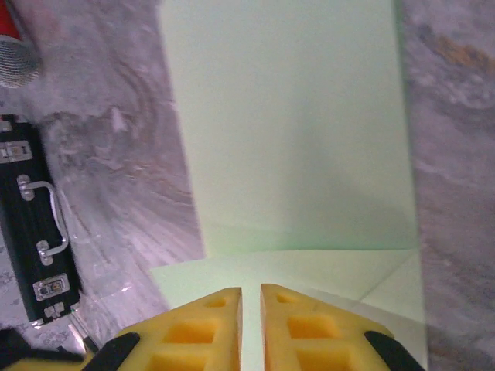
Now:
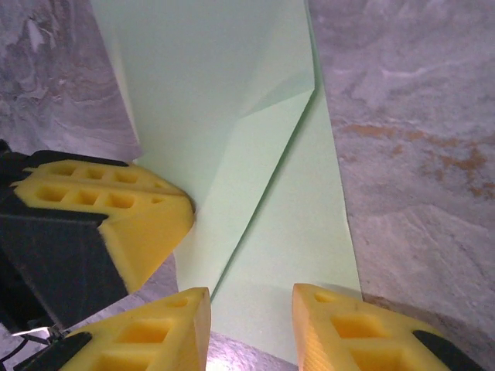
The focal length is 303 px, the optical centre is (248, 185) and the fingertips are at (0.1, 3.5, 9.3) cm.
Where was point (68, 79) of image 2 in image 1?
[145, 170]
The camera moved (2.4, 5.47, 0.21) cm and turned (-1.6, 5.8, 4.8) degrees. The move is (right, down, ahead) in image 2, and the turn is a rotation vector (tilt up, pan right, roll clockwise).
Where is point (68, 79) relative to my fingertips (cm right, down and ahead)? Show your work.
In image 1: (145, 170)
Lens distortion: small
With the camera's turn undone = (145, 170) rotated by (1.6, -5.8, -4.8) degrees = (108, 171)
Shift in y = 171 - 79 = 92 px
Pixels from centre = 171 - 185 = -14 px
Depth = (focal length · move down - pixels from centre · move ahead) / shift = (303 · 5.47 - (-14) · 0.21) / 92 = (1657.41 - (-2.94)) / 92 = 1660.35 / 92 = 18.0 cm
Right of the camera = (x - centre x) · depth / focal length = (68 - 248) · 18.0 / 303 = -10.7 cm
Down from the camera = (y - centre y) · depth / focal length = (79 - 185) · 18.0 / 303 = -6.3 cm
Offset = (right, down, depth) - fingertips = (-10.7, -6.3, 18.0) - (0.1, 3.5, 9.3) = (-10.8, -9.8, 8.7) cm
Between the fingers? no
